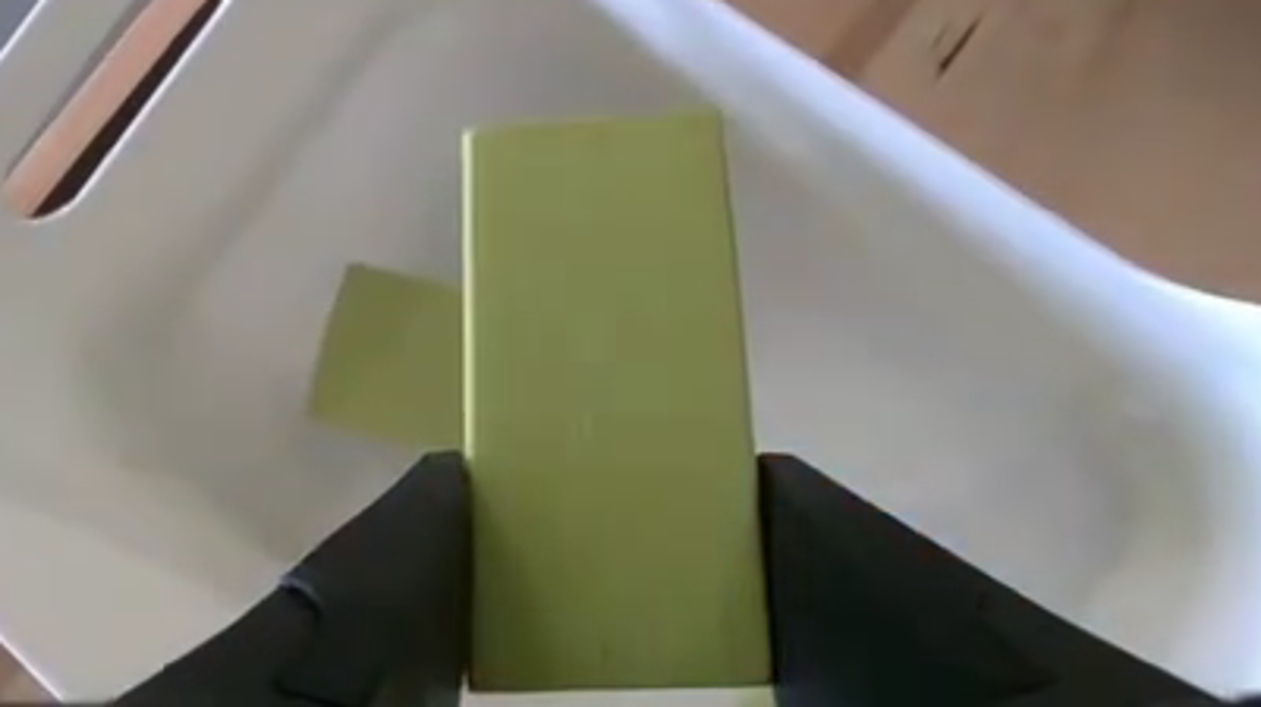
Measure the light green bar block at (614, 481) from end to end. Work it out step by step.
Actual size ≈ 5.6 cm
Endpoints: (602, 124), (621, 686)
Apparent size = √((621 − 602)² + (686 − 124)²) = 562 px
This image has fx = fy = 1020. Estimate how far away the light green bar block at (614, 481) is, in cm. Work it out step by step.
Distance = focal length × actual size / apparent size = 1020 × 5.6 / 562 = 10.2 cm
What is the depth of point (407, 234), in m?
0.216
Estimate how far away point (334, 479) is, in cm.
21.3
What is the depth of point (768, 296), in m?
0.200
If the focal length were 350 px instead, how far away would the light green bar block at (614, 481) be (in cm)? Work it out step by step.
Distance = focal length × actual size / apparent size = 350 × 5.6 / 562 = 3.5 cm
